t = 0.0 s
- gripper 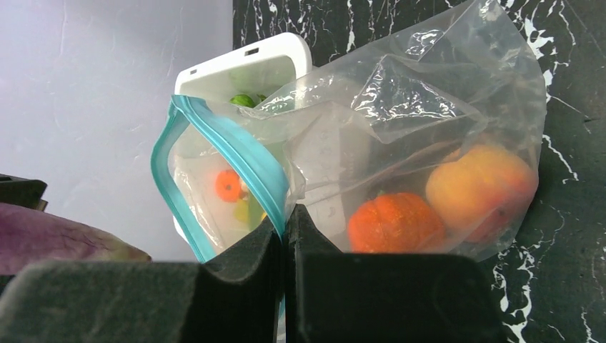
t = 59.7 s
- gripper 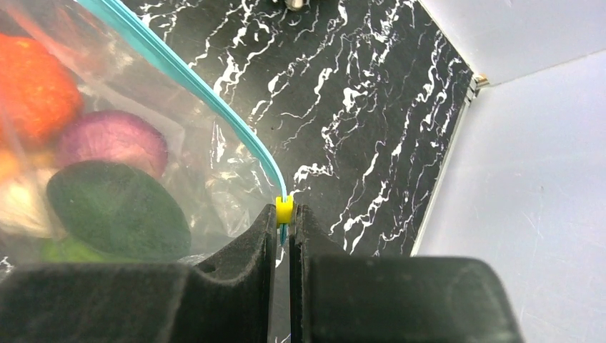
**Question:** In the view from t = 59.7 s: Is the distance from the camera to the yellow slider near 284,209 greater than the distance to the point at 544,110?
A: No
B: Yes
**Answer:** A: No

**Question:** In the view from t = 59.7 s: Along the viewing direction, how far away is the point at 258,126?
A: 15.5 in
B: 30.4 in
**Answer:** A: 15.5 in

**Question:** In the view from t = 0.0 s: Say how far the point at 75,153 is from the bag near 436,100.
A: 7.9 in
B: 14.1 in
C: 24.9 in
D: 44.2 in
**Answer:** C: 24.9 in

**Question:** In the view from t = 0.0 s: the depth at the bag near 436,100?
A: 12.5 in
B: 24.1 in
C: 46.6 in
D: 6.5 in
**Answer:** A: 12.5 in

